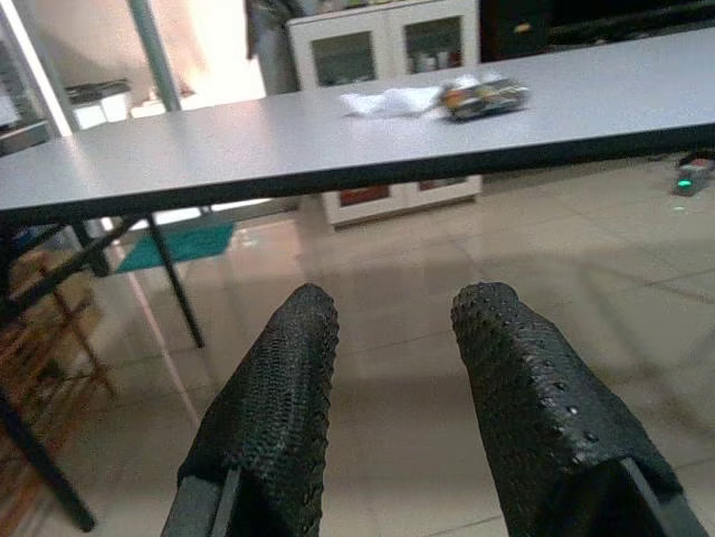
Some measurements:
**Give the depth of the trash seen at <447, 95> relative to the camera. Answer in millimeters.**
526 mm

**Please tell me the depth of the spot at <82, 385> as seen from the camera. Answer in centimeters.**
116.3 cm

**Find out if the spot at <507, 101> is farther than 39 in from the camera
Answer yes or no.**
no

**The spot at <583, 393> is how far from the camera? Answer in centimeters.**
6.2 cm

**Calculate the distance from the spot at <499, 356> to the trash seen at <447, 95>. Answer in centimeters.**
50.5 cm

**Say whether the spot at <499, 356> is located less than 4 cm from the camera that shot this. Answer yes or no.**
no

